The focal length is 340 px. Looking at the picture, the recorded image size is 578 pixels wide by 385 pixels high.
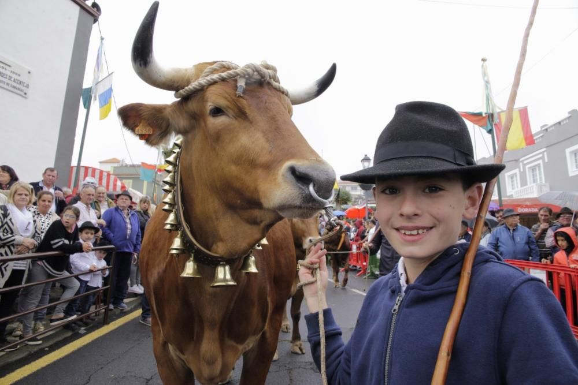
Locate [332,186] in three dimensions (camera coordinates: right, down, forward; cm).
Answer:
(18, -2, 145)

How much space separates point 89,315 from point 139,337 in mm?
1056

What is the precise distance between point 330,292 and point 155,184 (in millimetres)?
12752

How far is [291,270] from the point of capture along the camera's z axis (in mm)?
3557

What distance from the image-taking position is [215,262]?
1963mm

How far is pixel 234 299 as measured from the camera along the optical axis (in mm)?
2242

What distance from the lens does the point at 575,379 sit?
759 mm

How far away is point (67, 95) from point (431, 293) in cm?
1371

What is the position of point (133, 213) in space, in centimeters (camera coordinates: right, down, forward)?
(-307, 42, 678)

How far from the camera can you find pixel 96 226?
554 cm

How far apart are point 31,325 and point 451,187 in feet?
17.4

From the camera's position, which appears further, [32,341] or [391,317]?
[32,341]

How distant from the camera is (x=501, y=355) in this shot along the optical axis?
34.7 inches

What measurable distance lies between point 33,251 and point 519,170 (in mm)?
34236

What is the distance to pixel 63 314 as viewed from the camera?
5.20 metres

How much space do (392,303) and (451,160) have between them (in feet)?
1.80

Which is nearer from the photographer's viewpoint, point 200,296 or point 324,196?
point 324,196

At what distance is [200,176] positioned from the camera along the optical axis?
195 cm

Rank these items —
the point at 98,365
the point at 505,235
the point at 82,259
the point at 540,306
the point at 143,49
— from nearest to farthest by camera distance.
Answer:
the point at 540,306, the point at 143,49, the point at 98,365, the point at 82,259, the point at 505,235

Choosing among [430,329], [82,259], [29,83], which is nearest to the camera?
[430,329]

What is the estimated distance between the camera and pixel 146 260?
9.29 feet

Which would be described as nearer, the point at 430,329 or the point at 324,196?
the point at 430,329

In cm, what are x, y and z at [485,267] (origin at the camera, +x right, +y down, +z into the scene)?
(57, 22, 100)
